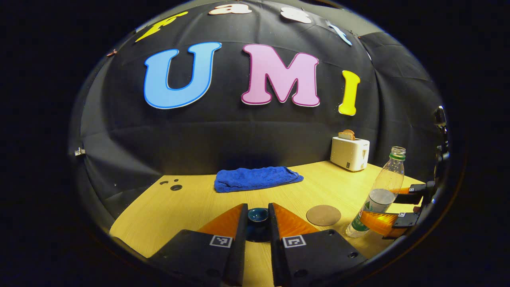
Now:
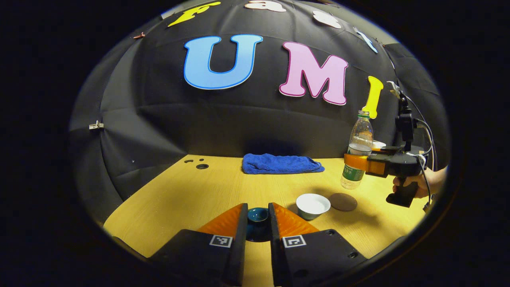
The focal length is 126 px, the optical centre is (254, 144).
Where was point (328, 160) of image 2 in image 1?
[308, 165]
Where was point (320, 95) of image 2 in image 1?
[288, 99]
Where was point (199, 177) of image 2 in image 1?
[173, 199]
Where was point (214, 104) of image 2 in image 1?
[176, 123]
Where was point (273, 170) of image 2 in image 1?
[246, 186]
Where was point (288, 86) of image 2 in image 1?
[251, 94]
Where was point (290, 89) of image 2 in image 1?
[254, 97]
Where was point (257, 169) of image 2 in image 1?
[229, 187]
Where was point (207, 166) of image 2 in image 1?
[181, 186]
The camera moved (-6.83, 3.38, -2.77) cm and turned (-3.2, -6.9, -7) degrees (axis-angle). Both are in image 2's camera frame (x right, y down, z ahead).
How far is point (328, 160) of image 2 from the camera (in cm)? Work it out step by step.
Same point in image 1: (308, 165)
Lens distortion: too large to triangulate
Depth: about 61.4 cm
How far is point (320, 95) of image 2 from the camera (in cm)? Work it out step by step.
Same point in image 1: (288, 99)
Lens distortion: too large to triangulate
Depth: about 47.7 cm
